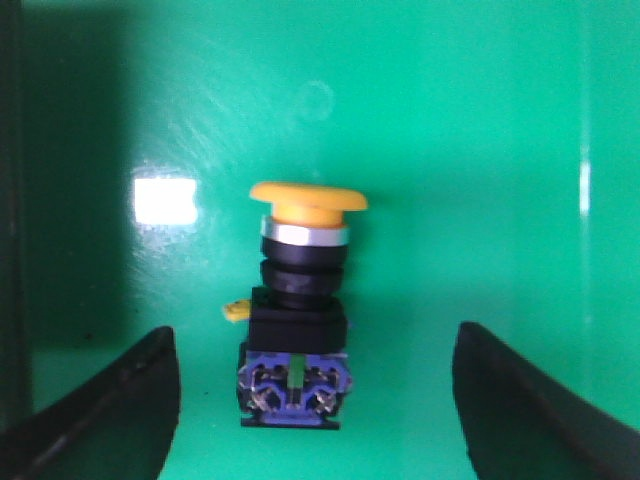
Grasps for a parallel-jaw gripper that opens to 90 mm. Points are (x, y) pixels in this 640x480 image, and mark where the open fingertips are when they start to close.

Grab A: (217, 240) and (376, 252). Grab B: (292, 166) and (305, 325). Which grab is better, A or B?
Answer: A

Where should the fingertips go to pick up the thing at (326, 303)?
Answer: [[195, 291], [369, 302]]

